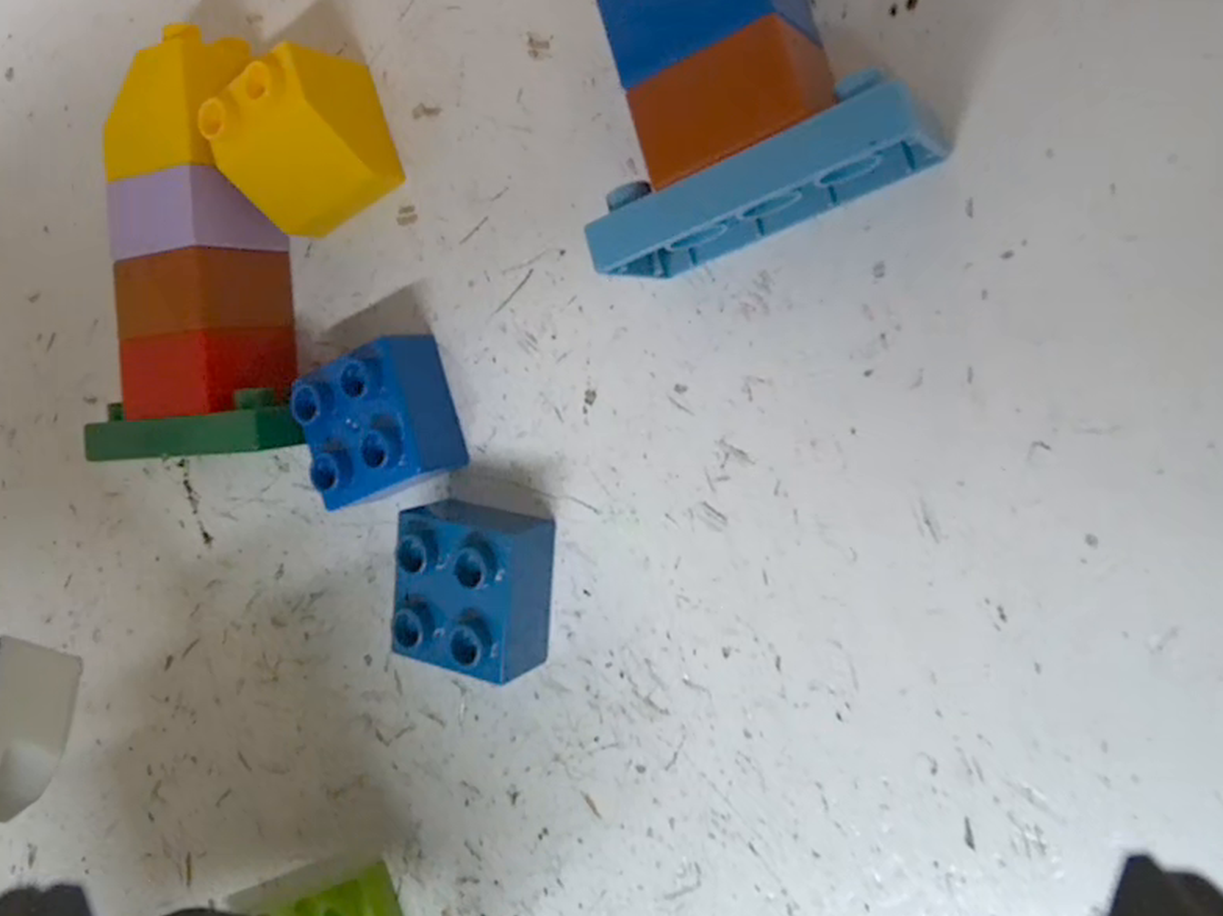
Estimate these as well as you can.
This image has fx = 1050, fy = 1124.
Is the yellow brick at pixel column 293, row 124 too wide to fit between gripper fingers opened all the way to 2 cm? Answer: yes
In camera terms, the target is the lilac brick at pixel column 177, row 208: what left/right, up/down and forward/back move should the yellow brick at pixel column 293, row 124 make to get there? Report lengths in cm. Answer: left: 3.3 cm, down: 1.7 cm and forward: 1.4 cm
